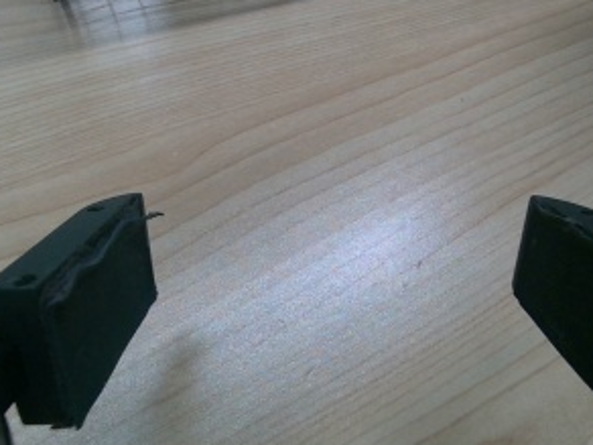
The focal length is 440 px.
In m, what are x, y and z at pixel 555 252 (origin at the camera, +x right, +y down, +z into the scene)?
(0.051, 0.006, 0.085)

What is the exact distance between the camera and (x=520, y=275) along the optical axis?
0.098 m

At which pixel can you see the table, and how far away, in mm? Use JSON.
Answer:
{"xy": [364, 122], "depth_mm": 175}

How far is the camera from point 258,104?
0.176 meters

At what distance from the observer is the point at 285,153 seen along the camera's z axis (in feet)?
0.538

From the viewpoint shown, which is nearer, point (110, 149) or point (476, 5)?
point (110, 149)

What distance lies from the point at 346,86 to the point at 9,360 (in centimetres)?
15.6

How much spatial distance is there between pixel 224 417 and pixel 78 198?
8.5 cm

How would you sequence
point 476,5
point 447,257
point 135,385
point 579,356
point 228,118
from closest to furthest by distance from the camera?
point 579,356 → point 135,385 → point 447,257 → point 228,118 → point 476,5

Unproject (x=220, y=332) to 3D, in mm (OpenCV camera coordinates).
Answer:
(-22, 32, 128)

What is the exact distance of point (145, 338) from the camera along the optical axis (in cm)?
12.6

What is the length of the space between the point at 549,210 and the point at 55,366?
0.307 feet

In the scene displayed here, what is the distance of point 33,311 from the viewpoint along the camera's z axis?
0.065 metres

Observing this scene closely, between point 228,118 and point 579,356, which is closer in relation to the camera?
point 579,356

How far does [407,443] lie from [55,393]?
0.088 m

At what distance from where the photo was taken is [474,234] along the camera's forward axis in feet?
0.501

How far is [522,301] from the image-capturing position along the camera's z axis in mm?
98

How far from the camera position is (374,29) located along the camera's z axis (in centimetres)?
20.7
